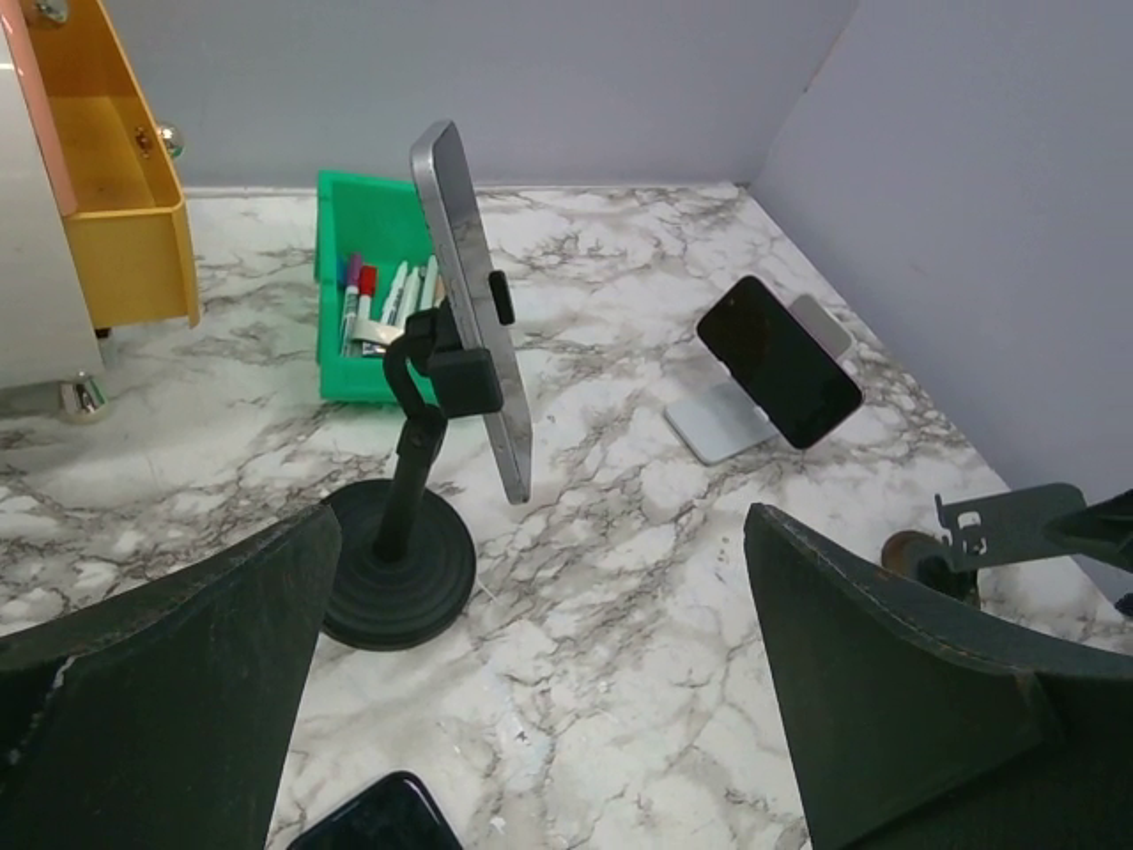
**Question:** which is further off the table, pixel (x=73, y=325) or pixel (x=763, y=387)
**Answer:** pixel (x=73, y=325)

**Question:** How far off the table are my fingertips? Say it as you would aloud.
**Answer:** twenty-nine centimetres

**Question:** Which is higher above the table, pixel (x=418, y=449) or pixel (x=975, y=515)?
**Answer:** pixel (x=418, y=449)

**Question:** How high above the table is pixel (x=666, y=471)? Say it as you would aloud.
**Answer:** zero centimetres

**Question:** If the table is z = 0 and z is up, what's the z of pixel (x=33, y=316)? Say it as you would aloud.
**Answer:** twelve centimetres

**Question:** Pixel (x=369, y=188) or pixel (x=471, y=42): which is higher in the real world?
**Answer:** pixel (x=471, y=42)

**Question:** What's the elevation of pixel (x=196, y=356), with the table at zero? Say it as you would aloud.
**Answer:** zero centimetres

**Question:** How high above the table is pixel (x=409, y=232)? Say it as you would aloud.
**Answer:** four centimetres

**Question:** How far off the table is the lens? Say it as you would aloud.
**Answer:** forty-one centimetres

